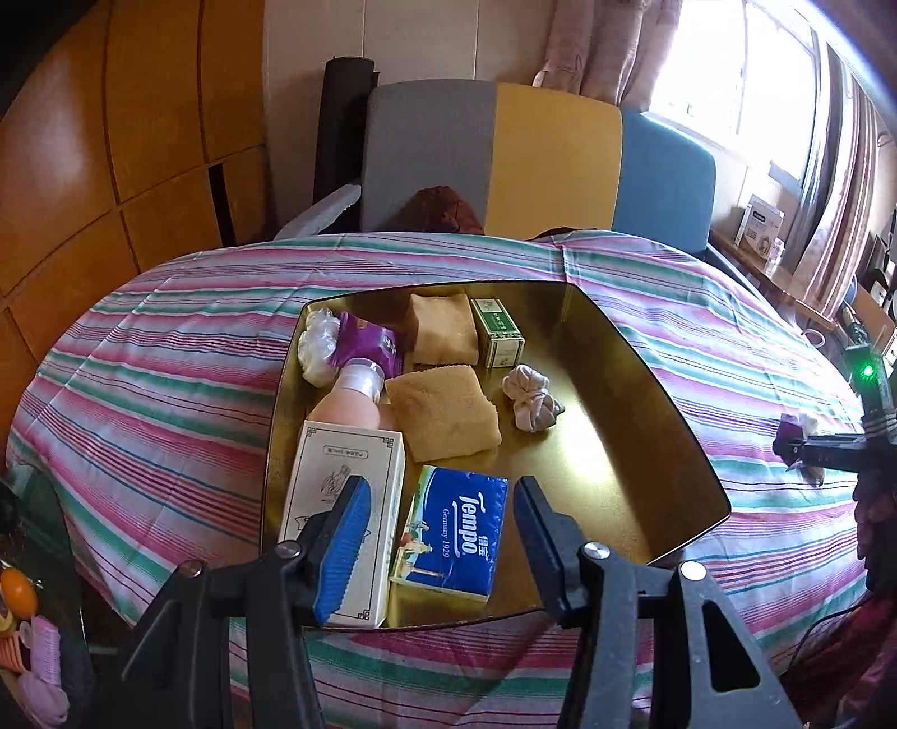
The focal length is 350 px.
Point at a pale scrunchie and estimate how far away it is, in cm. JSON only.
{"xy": [531, 399], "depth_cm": 24.9}
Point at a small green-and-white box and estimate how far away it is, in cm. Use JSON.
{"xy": [499, 333], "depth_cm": 28.9}
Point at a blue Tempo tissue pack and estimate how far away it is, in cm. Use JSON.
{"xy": [454, 533], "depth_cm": 17.5}
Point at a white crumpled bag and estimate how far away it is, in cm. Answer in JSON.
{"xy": [315, 347], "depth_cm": 27.0}
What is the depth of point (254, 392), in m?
0.288
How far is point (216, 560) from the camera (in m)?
0.176
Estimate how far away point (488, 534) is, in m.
0.174
